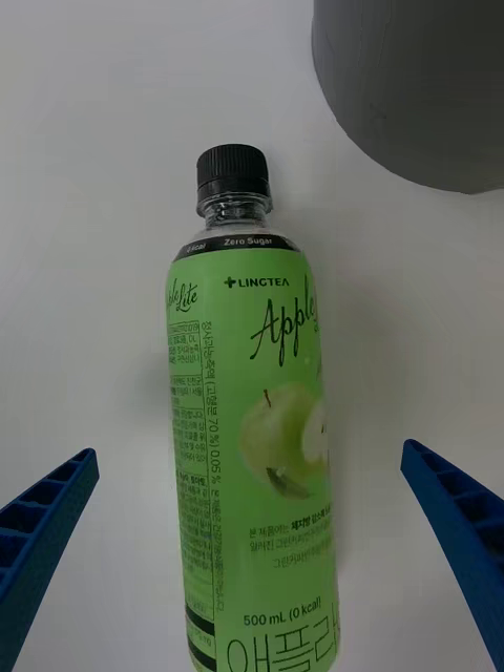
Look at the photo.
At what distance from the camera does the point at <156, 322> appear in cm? 21.0
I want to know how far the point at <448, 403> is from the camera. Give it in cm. 20.6
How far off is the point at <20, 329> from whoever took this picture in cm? 21.0
